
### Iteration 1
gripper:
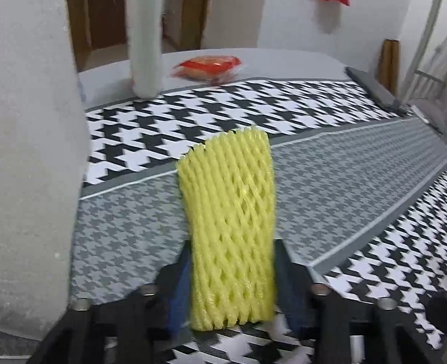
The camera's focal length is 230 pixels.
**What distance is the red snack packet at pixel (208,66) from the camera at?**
approx. 26.7 cm

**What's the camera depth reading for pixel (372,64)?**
approx. 157.4 cm

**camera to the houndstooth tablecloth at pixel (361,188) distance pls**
approx. 17.7 cm

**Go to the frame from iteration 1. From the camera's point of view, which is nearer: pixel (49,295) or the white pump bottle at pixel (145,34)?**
pixel (49,295)

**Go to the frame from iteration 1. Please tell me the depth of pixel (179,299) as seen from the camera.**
approx. 8.0 cm


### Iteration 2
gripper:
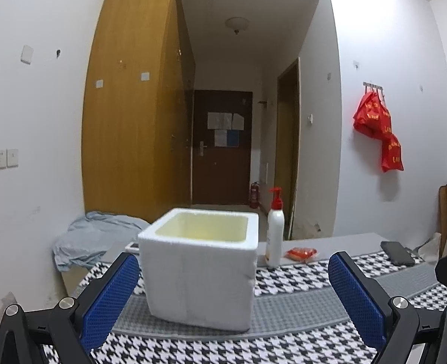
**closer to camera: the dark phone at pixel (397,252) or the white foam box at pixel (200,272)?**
the white foam box

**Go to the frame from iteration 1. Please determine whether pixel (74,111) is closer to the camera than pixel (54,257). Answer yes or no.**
no

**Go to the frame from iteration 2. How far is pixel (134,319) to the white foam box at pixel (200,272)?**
approx. 17.1 cm

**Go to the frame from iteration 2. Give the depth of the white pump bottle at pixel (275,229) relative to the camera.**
approx. 53.0 cm

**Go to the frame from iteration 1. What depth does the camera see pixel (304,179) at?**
approx. 17.7 cm

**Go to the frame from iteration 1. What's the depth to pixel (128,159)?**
approx. 17.6 cm

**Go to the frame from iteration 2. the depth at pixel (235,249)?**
approx. 29.8 cm

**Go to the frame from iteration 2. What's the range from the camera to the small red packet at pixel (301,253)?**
approx. 56.9 cm

